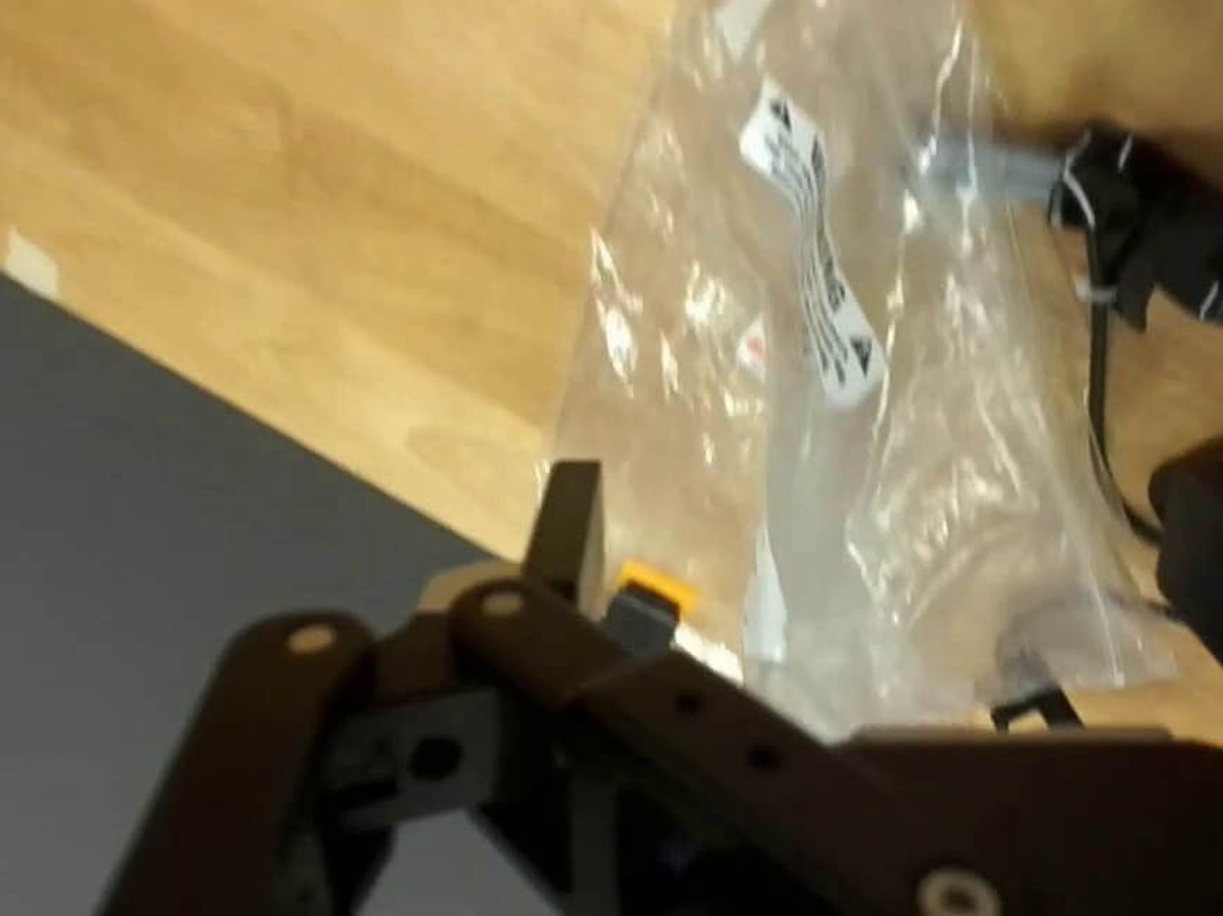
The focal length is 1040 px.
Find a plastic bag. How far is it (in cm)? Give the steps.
Pixel: (824, 409)
Endpoints: (568, 388), (1058, 263)
Size in the image = sqrt((1058 - 568)^2 + (388 - 263)^2) = 506 px
Actual size: about 16.7 cm
Depth = focal length * actual size / size in the image = 1040 * 16.7 / 506 = 34.3 cm
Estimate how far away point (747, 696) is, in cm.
9.1
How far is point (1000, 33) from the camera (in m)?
0.263
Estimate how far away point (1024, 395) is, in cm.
31.0
